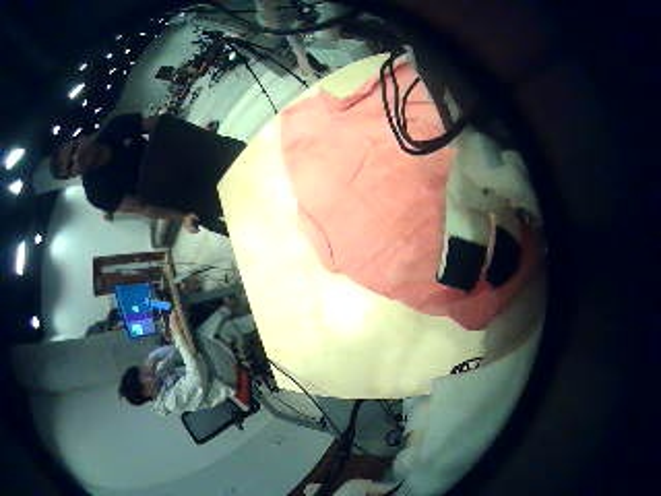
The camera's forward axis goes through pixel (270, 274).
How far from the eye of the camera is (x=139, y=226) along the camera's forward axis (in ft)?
10.609

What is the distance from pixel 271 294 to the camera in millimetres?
414

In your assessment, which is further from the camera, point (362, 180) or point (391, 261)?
point (362, 180)

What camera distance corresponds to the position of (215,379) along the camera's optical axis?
37.30 inches

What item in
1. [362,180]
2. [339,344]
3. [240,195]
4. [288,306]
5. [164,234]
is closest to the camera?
[362,180]

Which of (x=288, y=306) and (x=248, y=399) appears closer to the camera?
(x=288, y=306)

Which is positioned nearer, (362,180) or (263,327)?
(362,180)

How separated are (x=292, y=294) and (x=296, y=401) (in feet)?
5.209

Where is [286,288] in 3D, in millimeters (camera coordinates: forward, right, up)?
(379, 40, -33)

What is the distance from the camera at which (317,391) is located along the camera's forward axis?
34.6cm

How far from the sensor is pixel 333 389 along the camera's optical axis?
0.312 metres

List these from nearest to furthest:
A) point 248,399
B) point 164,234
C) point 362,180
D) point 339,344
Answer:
point 362,180 < point 339,344 < point 248,399 < point 164,234

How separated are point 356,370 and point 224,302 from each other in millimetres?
1536

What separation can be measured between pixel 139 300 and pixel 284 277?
1.618m

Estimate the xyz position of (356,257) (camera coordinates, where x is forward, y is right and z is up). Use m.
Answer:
(0.227, 0.138, 0.029)

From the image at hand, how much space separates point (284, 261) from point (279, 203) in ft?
0.472

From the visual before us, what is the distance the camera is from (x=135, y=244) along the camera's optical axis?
317.7 centimetres

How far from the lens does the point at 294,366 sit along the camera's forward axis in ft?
1.282

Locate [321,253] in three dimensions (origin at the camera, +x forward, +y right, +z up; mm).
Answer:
(279, 96, 41)

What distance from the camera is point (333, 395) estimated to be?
12.34 inches

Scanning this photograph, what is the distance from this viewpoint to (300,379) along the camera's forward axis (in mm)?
379

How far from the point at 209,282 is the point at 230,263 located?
0.659 m

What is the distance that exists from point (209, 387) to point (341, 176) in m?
1.340
